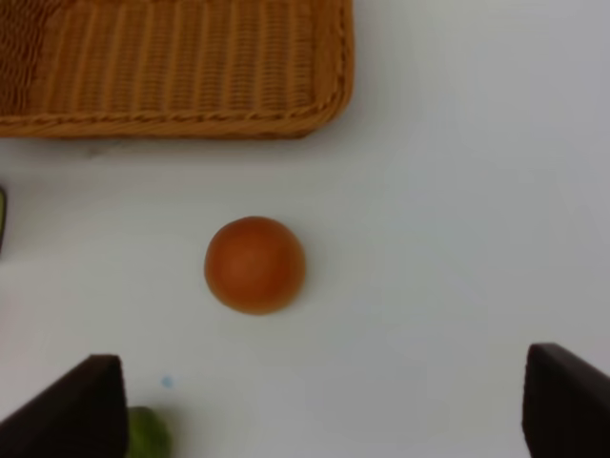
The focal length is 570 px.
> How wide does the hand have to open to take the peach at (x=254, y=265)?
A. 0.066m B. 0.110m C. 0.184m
A
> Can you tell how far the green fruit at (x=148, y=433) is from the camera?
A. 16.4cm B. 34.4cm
B
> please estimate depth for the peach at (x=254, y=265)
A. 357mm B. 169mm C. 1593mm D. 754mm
A
